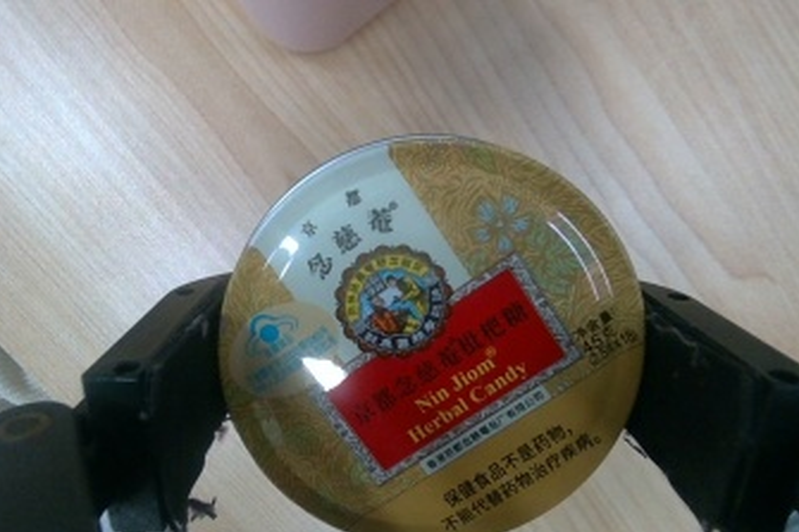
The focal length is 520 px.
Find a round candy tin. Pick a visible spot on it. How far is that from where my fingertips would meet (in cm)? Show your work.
Where the fingertips would meet: pixel (409, 316), depth ≈ 11.2 cm
Round candy tin: pixel (430, 351), depth ≈ 7.9 cm
Ahead = object depth - fingertip depth = 7.9 - 11.2 = -3.3 cm
Right of the fingertips ≈ 0.1 cm
Down from the fingertips ≈ 0.3 cm
Straight-line distance = sqrt(ahead^2 + right^2 + down^2) = sqrt((-3.3)^2 + 0.1^2 + 0.3^2) = 3.3 cm
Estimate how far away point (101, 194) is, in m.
0.192
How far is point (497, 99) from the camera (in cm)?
19.5
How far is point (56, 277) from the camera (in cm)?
19.6
